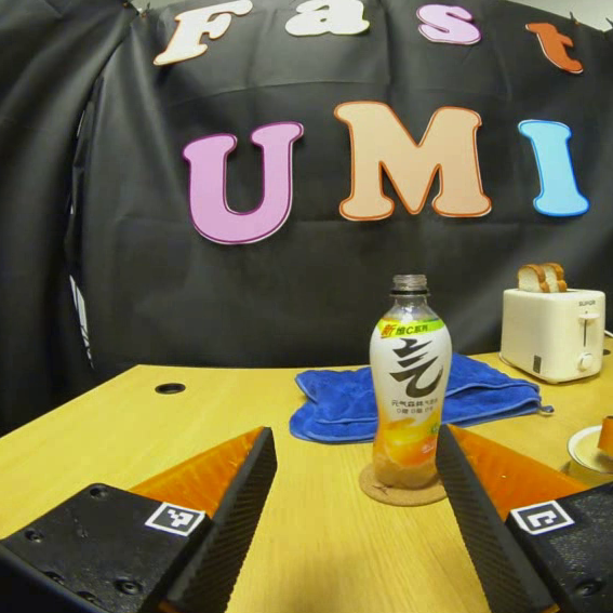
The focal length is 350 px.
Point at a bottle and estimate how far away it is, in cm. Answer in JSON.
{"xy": [408, 348], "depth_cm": 23.6}
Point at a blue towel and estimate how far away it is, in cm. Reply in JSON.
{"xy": [484, 397], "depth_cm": 40.3}
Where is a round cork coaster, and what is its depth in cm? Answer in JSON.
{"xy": [403, 497], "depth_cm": 23.5}
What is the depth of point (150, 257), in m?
0.654
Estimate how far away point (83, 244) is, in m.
0.600
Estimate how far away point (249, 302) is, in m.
0.699
